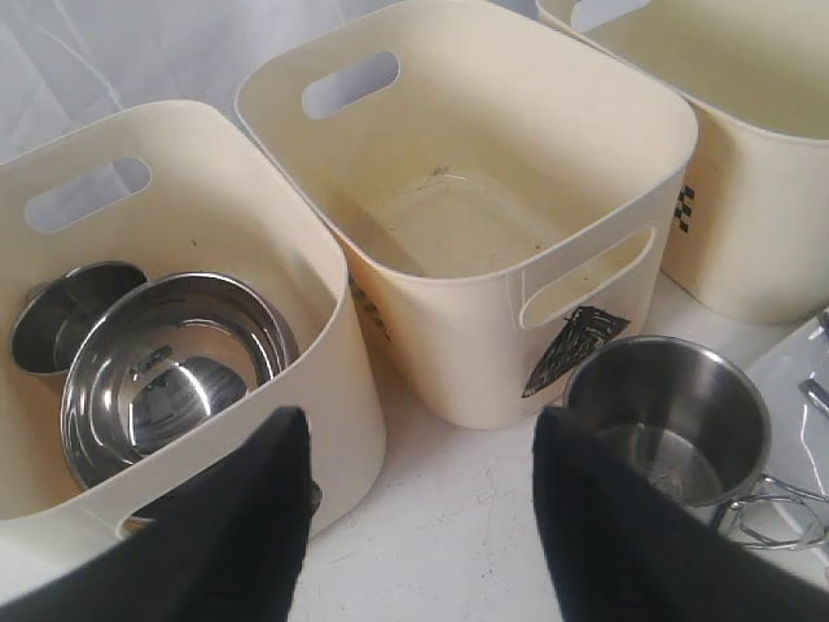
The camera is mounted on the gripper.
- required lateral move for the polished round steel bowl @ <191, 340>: Left.
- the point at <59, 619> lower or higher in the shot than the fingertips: Lower.
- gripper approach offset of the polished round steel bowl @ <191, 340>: 20.1 centimetres.
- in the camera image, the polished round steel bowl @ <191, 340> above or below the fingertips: Above.
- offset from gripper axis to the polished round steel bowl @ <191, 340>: 11.8 centimetres to the left; 7.4 centimetres down.
